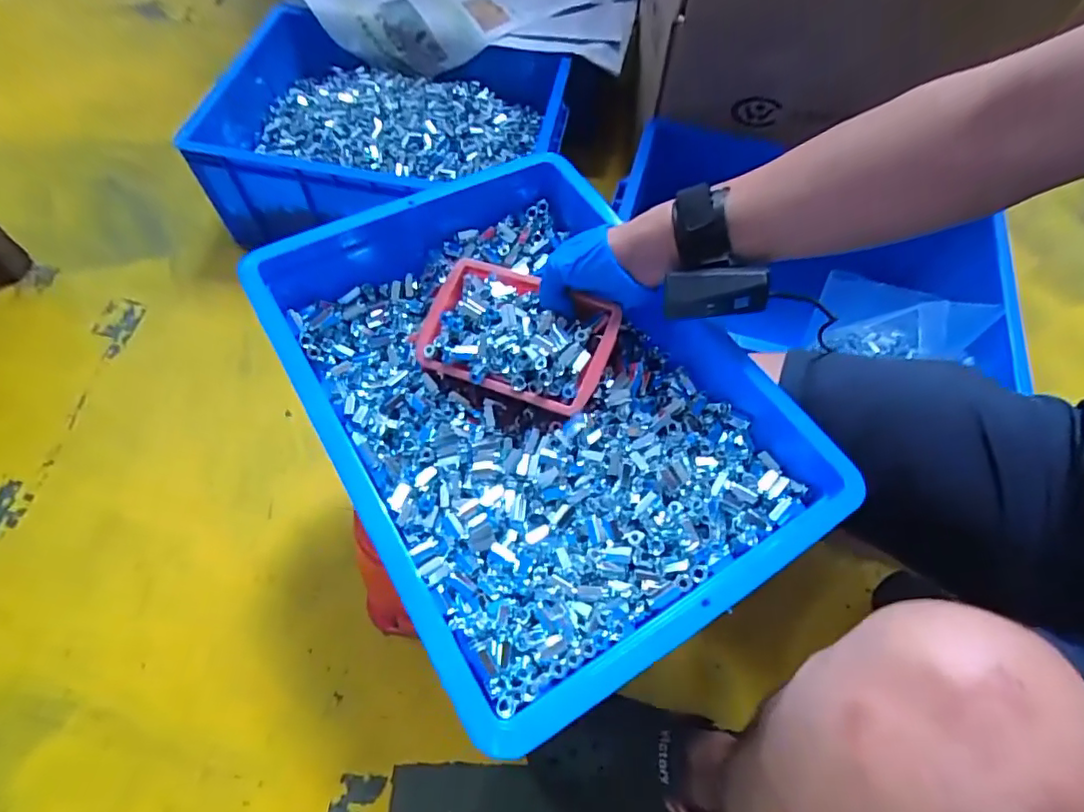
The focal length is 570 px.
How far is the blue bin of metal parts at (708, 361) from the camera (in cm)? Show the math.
Edge pixels: (340, 218), (658, 659)
Actual span ≈ 43.3 cm
Span in pixels = sqrt((658 - 340)^2 + (659 - 218)^2) = 544 px
Depth = focal length * actual span / span in pixels = 570 * 43.3 / 544 = 45.4 cm
